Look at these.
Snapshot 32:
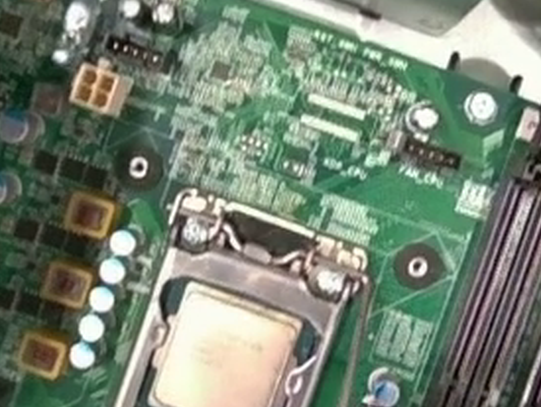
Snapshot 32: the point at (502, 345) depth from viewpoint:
19.5 cm
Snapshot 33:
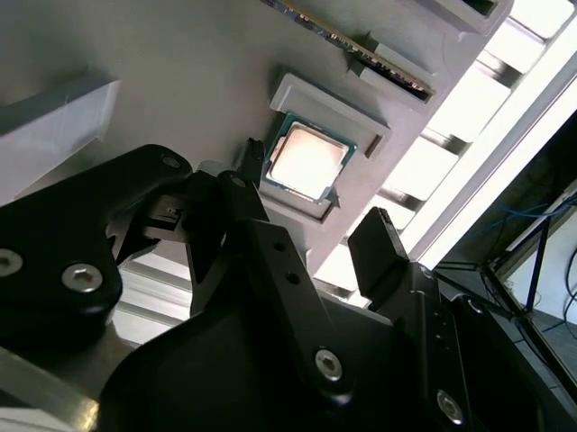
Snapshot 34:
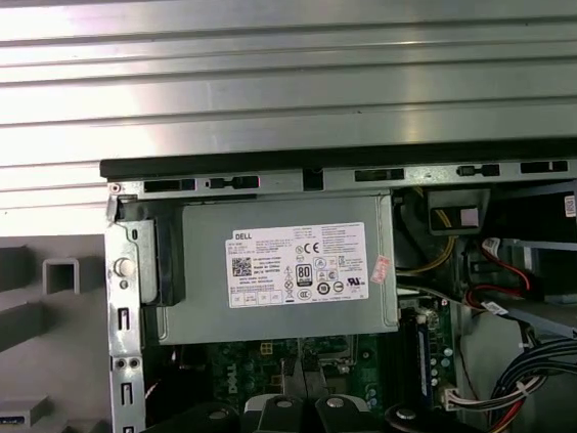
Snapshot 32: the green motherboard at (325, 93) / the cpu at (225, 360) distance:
7.2 cm
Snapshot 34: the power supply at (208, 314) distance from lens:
22.2 cm
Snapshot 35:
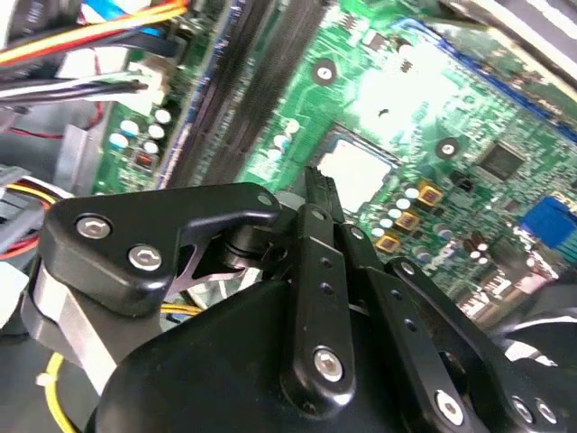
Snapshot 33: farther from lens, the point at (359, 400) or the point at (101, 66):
the point at (101, 66)
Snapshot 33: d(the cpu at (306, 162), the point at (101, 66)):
10.5 cm
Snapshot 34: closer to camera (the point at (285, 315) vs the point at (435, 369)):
the point at (285, 315)
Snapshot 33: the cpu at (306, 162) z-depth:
17.4 cm
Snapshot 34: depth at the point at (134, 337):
20.6 cm
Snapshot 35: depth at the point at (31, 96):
11.8 cm
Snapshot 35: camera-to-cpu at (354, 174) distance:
18.6 cm
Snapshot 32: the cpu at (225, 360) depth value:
19.7 cm
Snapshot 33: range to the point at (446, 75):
16.5 cm
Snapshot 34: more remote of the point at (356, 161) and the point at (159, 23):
the point at (159, 23)
